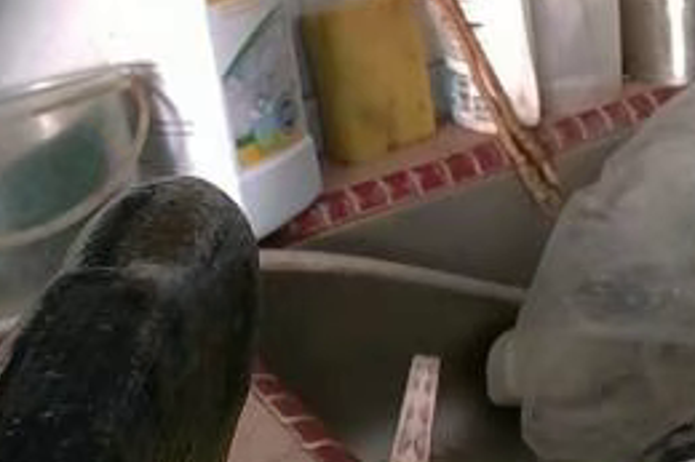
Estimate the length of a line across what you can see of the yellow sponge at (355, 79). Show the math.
True span ≈ 6.6 cm
Edges: (317, 87), (424, 66)
Span in pixels = √((424 - 317)² + (87 - 66)²) = 109 px
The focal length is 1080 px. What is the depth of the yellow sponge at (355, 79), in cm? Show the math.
Depth = focal length × true span / span in pixels = 1080 × 6.6 / 109 = 65.4 cm
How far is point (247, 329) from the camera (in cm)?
10.0
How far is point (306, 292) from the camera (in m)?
0.538
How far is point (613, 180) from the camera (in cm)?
59.9
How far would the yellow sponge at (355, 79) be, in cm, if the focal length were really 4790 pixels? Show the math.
Depth = focal length × true span / span in pixels = 4790 × 6.6 / 109 = 290.0 cm
